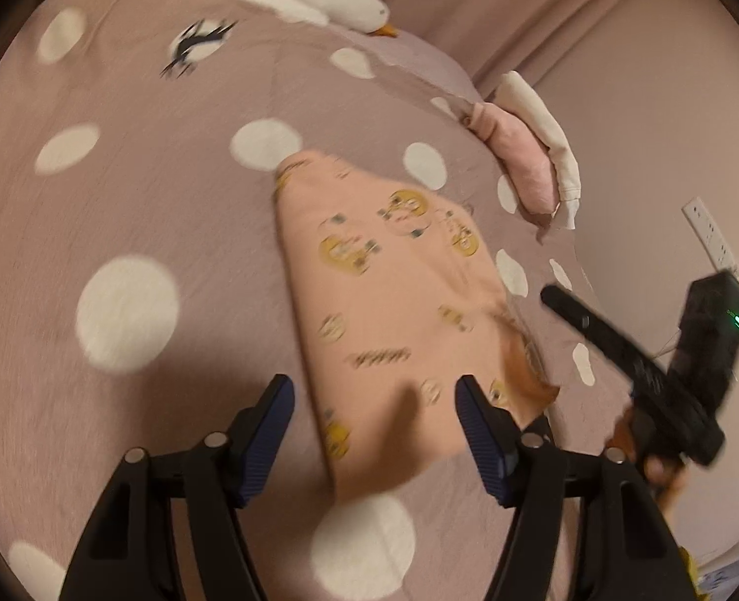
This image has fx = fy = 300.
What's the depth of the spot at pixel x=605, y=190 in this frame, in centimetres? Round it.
It's about 83 cm away.
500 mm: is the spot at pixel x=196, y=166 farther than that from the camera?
no
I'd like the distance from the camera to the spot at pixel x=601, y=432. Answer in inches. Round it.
Estimated at 12 in.
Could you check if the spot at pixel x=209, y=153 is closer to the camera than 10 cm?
no
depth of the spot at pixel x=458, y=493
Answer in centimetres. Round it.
Maybe 17 cm.
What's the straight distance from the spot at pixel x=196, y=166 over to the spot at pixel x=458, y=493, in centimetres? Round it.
roughly 32 cm
